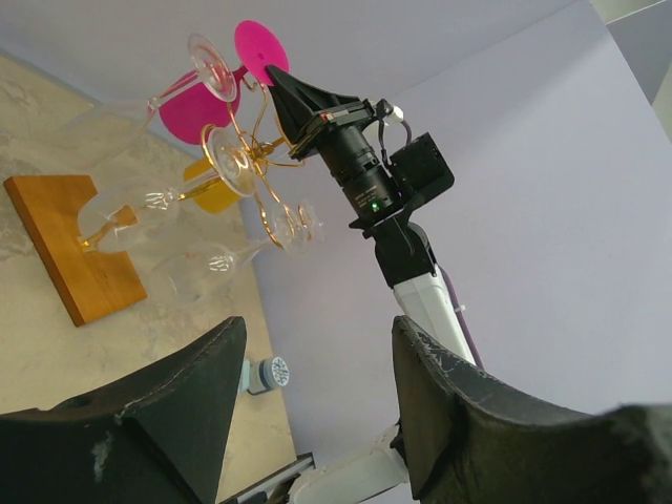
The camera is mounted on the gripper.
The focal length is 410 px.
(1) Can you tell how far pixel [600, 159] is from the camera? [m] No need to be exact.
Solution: About 0.81m from the camera.
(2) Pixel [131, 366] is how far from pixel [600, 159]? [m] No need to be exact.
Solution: It comes to 0.93m.
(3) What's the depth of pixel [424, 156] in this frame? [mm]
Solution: 461mm or so.
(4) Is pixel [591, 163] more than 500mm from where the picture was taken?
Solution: Yes
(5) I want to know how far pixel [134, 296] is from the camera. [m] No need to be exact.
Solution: I'd estimate 0.63m.
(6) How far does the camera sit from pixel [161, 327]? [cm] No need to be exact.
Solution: The camera is 68cm from pixel [161, 327].
